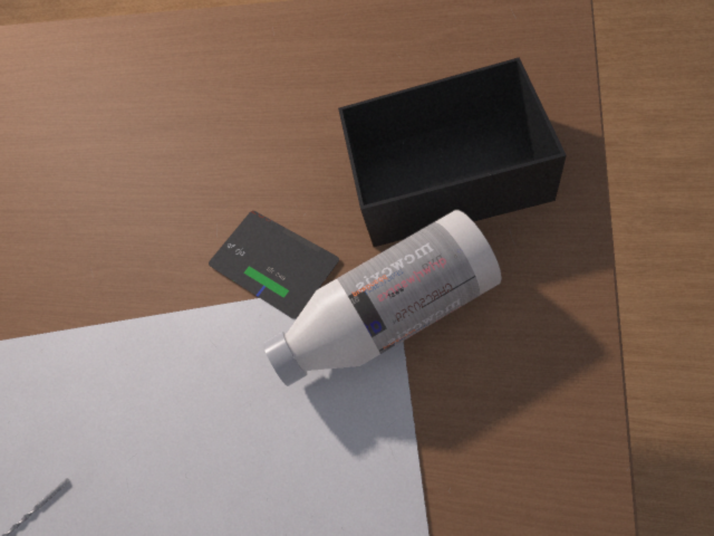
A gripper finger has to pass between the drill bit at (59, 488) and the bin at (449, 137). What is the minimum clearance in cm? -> 24.7 cm
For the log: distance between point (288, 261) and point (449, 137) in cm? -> 15.3 cm
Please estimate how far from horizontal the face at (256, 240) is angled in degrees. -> 0°
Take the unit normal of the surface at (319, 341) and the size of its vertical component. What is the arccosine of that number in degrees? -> 37°
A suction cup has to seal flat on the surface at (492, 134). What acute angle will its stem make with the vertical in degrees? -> 0°
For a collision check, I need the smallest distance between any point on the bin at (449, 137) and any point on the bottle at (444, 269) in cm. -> 1.0 cm
